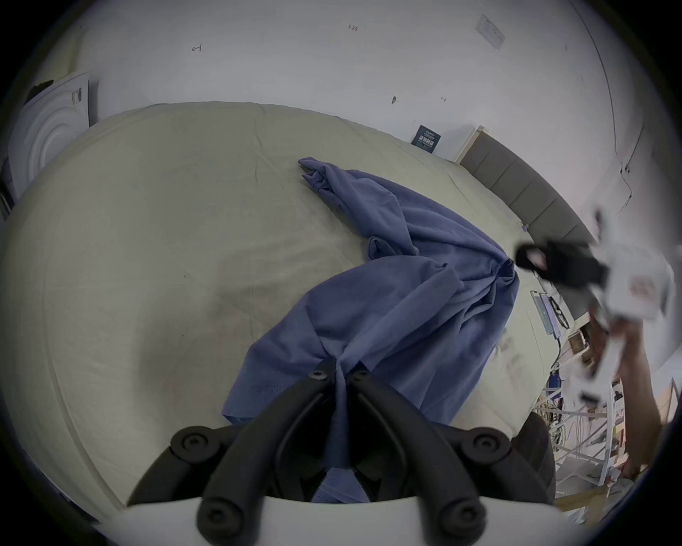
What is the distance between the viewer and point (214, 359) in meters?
0.117

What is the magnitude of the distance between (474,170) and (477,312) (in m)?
1.166

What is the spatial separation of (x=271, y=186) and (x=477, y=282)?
0.301m

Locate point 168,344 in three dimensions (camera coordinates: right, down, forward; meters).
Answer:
(-0.127, 0.052, 0.107)

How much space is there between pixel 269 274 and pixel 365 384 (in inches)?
5.01

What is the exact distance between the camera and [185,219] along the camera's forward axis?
168 millimetres

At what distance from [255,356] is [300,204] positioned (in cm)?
18.6

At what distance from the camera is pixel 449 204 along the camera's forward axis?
44.9 centimetres

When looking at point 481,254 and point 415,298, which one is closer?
point 415,298

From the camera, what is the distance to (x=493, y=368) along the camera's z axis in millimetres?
203

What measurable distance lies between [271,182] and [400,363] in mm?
265

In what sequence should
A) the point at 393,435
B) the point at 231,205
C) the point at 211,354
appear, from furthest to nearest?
1. the point at 231,205
2. the point at 211,354
3. the point at 393,435

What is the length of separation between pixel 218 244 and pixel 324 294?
0.368ft

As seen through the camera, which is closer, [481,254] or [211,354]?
[211,354]

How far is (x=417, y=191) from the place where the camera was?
1.365 feet

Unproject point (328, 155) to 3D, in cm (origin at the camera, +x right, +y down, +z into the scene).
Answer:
(-2.7, -24.1, 36.4)

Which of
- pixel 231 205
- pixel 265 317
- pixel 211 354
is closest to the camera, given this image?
pixel 211 354

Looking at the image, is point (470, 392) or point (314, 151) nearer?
point (470, 392)

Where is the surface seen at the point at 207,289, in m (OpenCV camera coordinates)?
(-0.110, 0.013, 0.142)

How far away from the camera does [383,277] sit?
0.179 m

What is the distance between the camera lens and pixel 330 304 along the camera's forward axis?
0.159m

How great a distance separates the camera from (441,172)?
0.643 metres

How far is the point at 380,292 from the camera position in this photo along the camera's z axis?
0.562 ft
